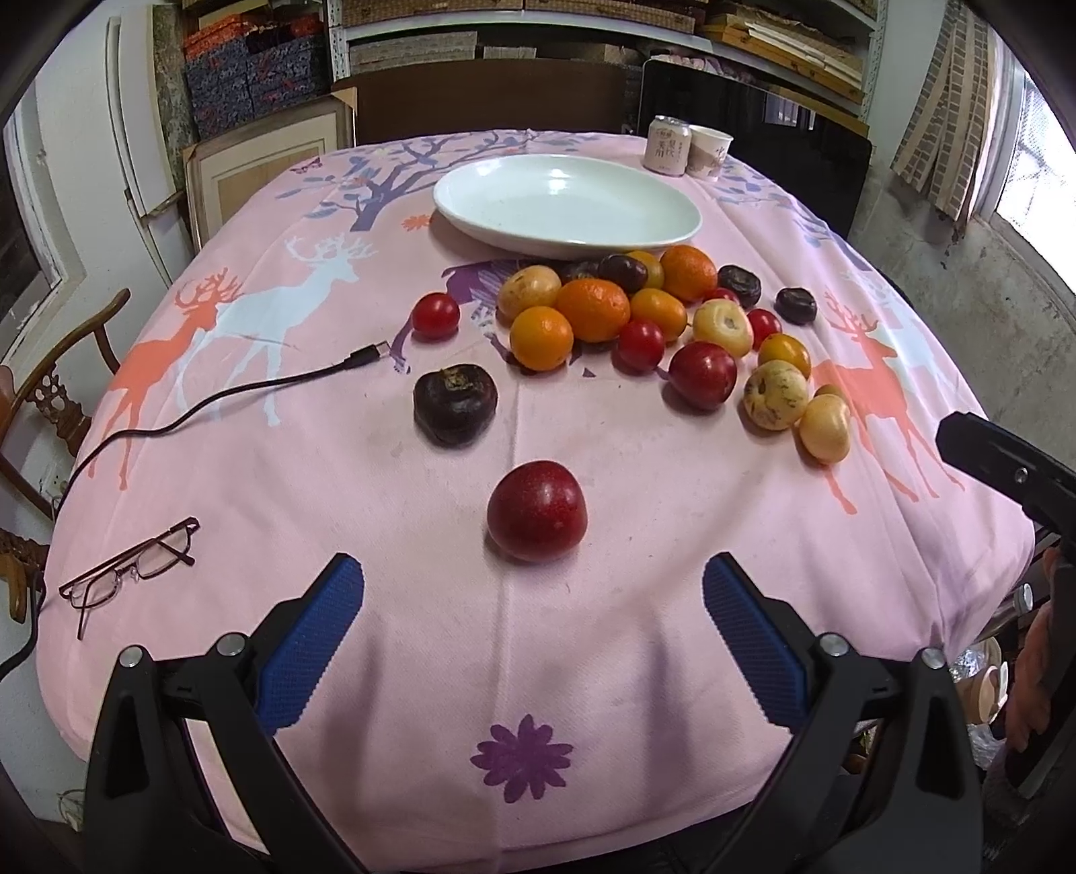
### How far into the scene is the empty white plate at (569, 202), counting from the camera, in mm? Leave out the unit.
382

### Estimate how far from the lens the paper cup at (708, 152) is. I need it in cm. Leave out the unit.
47.1

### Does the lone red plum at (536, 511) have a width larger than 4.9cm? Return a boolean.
false

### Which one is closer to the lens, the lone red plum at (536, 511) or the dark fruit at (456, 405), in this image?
lone red plum

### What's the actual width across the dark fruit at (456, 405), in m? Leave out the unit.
0.044

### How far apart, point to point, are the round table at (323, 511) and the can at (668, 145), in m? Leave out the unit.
0.621

